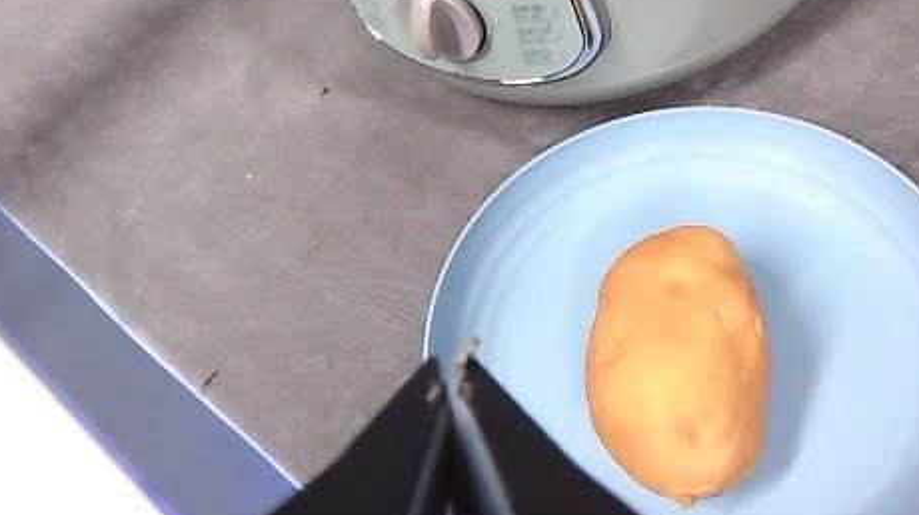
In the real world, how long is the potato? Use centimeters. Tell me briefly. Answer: 9.3 cm.
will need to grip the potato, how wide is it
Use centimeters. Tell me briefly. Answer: That'd be about 5.9 cm.
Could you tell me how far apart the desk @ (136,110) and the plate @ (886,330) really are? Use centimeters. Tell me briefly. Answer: Looks like 39.3 cm.
